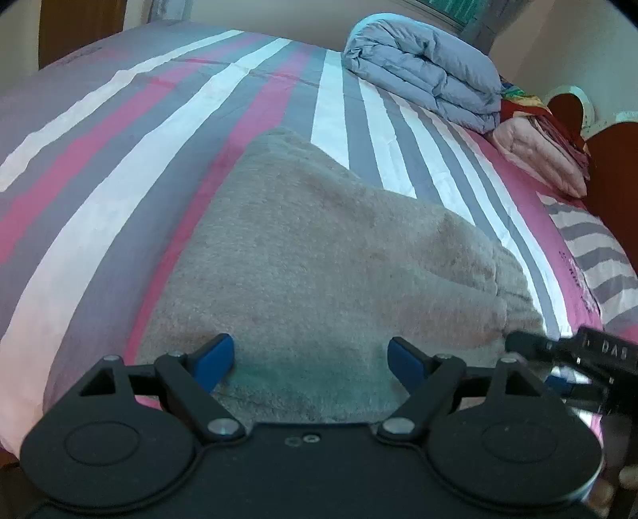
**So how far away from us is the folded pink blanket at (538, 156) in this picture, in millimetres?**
That's 779 mm.

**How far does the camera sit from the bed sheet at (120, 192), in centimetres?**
That's 23.7 cm.

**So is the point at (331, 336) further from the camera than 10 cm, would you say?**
Yes

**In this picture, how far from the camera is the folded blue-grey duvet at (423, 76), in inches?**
I'd estimate 28.5 in.

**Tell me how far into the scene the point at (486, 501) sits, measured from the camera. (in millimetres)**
Roughly 36 mm.

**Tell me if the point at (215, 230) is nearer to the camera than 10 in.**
Yes

